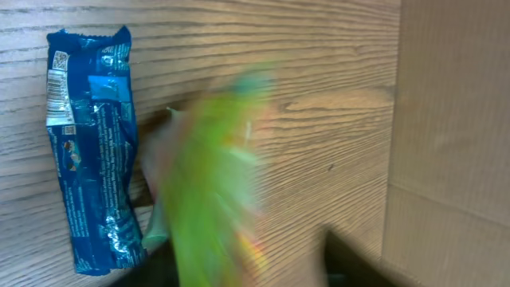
Report the distance the packet at (91, 122) lies ahead of the fingertips along the gripper's heading. (in centimetres)

9.3 centimeters forward.

How far is the barcode at (59, 116) from my fingertips? (in centimetres)

15.7 centimeters in a straight line.

How far apart sideways are the gripper tips and the packet at (91, 122), and in what direction? (in centimetres)

Approximately 11.1 centimeters left.

